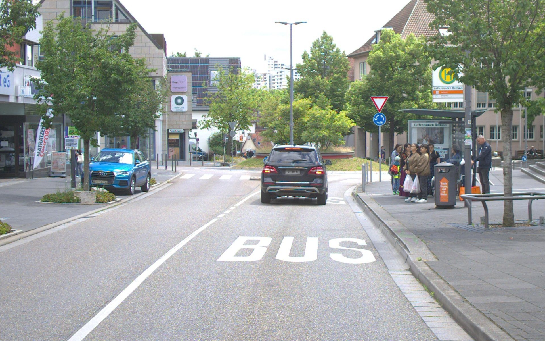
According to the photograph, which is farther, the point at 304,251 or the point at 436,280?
the point at 304,251

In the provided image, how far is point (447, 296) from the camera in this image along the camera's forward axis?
33.1 ft

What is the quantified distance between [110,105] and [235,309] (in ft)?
69.7

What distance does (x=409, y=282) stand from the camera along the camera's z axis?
12.0 m

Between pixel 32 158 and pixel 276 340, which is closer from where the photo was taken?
pixel 276 340

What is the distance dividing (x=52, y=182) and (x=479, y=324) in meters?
34.1

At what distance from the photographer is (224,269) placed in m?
13.0

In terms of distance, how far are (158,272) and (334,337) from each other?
4.60 metres

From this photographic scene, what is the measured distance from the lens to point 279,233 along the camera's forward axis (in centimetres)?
1888

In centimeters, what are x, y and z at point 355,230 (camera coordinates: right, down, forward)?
(174, 129, 1986)

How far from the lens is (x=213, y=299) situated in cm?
1027

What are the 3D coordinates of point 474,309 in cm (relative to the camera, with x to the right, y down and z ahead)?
(191, 132, 910)

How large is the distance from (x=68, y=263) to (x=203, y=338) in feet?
20.0

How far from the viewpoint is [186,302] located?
1005 centimetres

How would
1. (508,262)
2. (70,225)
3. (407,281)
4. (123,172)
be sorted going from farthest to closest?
(123,172) → (70,225) → (508,262) → (407,281)

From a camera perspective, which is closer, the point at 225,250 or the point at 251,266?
the point at 251,266

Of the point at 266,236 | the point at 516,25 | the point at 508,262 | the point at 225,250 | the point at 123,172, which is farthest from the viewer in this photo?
the point at 123,172

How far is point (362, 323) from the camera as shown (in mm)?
8909

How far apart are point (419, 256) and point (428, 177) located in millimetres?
12177

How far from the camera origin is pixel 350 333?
27.7ft

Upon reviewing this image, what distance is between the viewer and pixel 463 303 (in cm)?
950

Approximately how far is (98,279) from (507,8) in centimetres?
924

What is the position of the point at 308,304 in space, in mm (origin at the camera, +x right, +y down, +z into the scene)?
(392, 1405, 10018)
